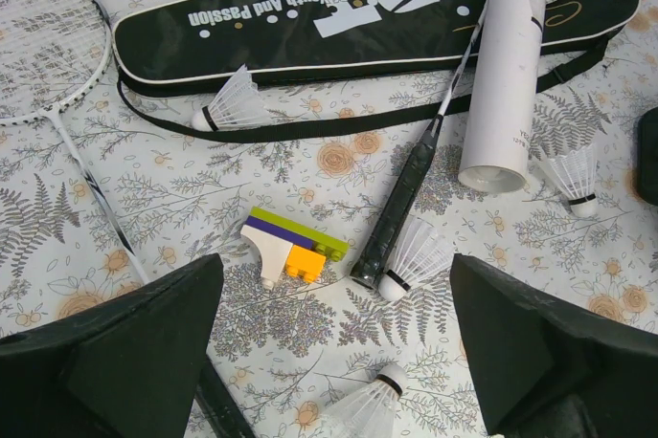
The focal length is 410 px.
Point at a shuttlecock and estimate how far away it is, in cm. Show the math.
Location: (236, 110)
Edge pixels: (192, 123), (258, 93)
Apparent size = sqrt((258 - 192)^2 + (123 - 93)^2) = 72 px
True size: about 7.2 cm
Distance = focal length * true size / apparent size = 410 * 7.2 / 72 = 41.0 cm
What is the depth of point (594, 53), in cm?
53.4
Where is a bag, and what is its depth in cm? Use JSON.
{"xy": [312, 31], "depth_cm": 47.2}
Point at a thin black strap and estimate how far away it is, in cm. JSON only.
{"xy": [331, 127], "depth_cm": 44.7}
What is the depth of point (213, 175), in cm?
41.5
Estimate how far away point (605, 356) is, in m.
0.06
